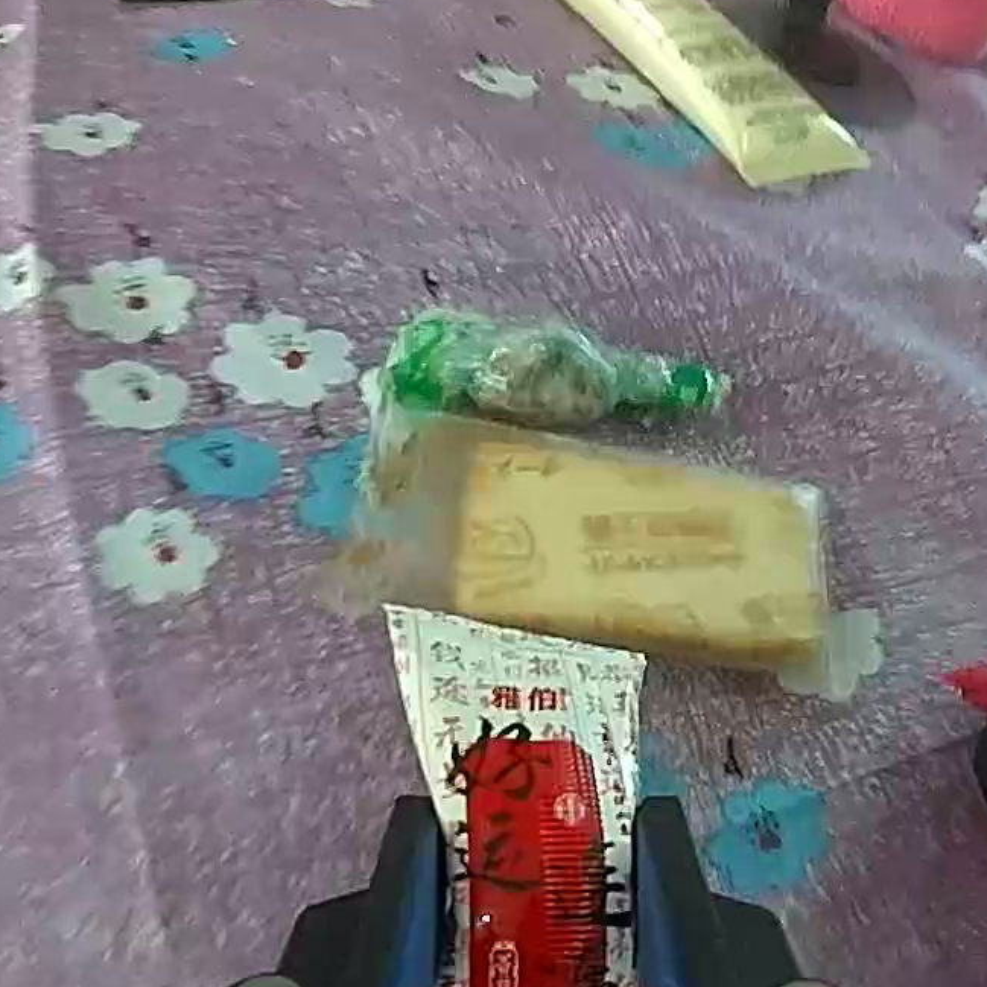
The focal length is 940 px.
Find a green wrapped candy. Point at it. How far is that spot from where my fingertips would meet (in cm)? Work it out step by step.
Where the fingertips would meet: pixel (531, 838), depth ≈ 13.1 cm
Green wrapped candy: pixel (542, 376), depth ≈ 16.8 cm
Forward = object depth - fingertip depth = 16.8 - 13.1 = 3.7 cm
Right of the fingertips ≈ 0.2 cm
Down from the fingertips ≈ -7.4 cm
Total distance = sqrt(forward^2 + right^2 + down^2) = sqrt(3.7^2 + 0.2^2 + (-7.4)^2) = 8.3 cm
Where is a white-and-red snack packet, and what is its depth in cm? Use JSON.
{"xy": [526, 718], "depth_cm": 11.9}
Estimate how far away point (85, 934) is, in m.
0.122
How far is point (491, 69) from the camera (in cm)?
23.8
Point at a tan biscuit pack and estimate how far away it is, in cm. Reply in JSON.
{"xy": [633, 551], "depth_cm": 15.5}
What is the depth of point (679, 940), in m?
0.088
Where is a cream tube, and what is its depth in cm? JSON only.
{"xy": [694, 49], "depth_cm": 23.7}
